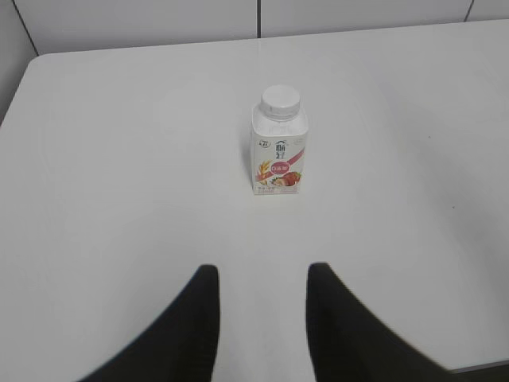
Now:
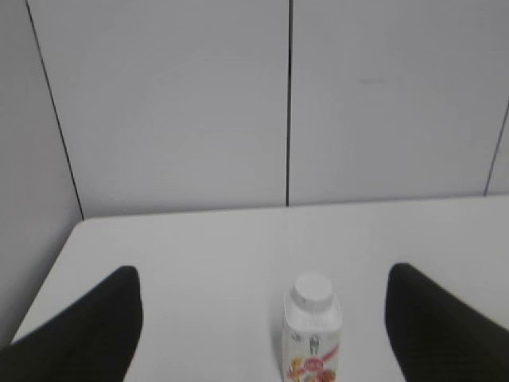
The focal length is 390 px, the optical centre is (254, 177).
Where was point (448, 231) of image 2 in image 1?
[423, 56]
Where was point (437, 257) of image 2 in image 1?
[408, 81]
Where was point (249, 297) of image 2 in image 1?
[219, 124]
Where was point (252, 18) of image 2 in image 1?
out of view
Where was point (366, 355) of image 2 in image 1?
[331, 168]
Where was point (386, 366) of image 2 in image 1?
[349, 176]
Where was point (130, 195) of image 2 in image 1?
[84, 27]
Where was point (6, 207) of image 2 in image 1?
out of view
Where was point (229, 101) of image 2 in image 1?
out of view
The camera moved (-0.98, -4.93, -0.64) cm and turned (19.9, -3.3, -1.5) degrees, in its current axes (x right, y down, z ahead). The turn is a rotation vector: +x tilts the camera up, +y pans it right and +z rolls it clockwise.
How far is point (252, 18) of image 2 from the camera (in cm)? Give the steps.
Match in image 1: out of view, so can't triangulate
Depth ≈ 59.8 cm
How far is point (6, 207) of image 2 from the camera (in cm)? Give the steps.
Match in image 1: out of view, so can't triangulate
Depth ≈ 52.1 cm
